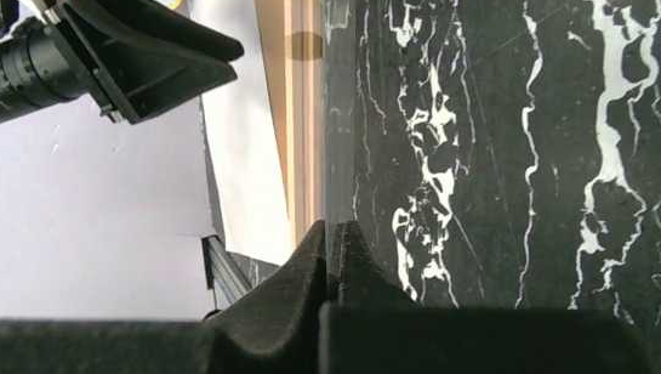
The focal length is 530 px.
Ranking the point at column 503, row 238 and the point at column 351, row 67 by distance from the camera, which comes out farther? the point at column 351, row 67
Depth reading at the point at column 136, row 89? about 38.7 centimeters
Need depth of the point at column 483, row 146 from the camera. about 23.3 centimeters
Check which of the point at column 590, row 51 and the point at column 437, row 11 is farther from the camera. the point at column 437, row 11
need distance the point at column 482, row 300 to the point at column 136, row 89 about 28.3 centimeters
